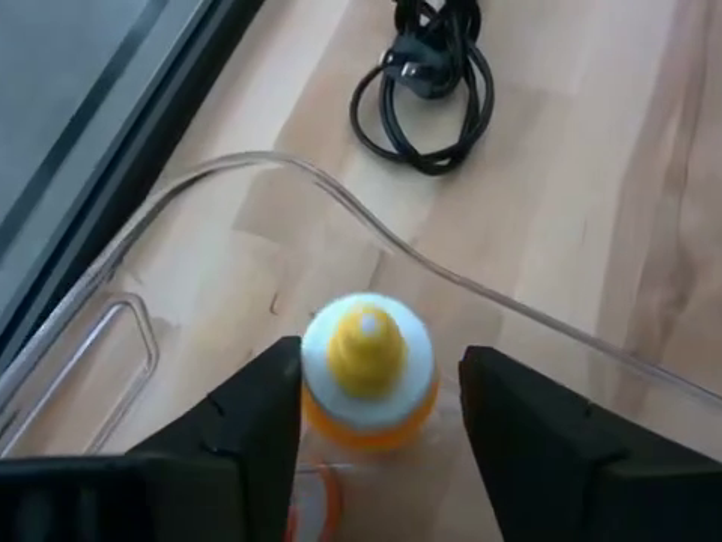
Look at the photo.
[request] Is the spot at <342, 241> more distant from the camera than 50 cm?
[reply] no
[request] So is the spot at <709, 347> further from the camera than 30 cm, would you say?
[reply] no
[request] Need the closer of the spot at <459, 181> and the spot at <433, 473> to the camera.
[reply] the spot at <433, 473>
[request] What depth does the camera see the spot at <306, 297> at (cm)?
[reply] 21.2 cm
[request] Depth estimate for the spot at <197, 91>, please. Measure in cm.
[reply] 26.3 cm
[request] Along the viewing direction, how far away is the spot at <570, 125> (cm)?
[reply] 22.4 cm
